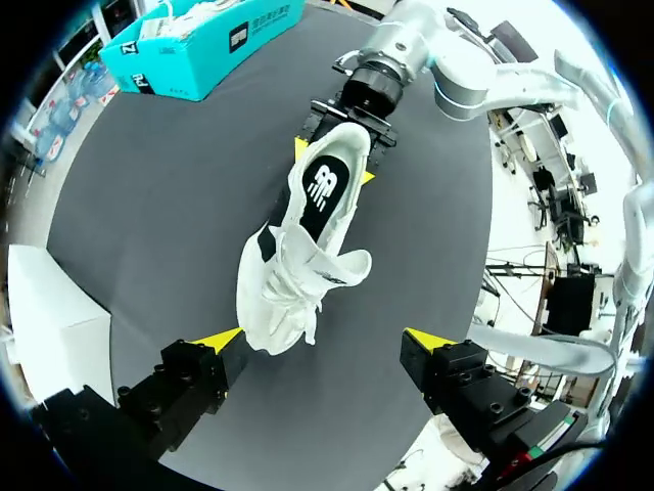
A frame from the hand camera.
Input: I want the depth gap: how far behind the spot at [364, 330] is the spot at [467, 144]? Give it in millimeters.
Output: by 105 millimetres
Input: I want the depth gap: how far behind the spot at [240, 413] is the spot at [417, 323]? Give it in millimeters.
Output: by 86 millimetres
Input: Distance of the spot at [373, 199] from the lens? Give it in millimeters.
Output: Maybe 336 millimetres.
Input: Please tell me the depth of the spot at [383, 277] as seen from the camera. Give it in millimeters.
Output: Roughly 332 millimetres from the viewpoint.
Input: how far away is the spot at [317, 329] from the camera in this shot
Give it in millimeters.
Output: Roughly 300 millimetres from the viewpoint.
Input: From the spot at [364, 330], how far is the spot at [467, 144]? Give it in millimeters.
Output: That's roughly 518 millimetres.
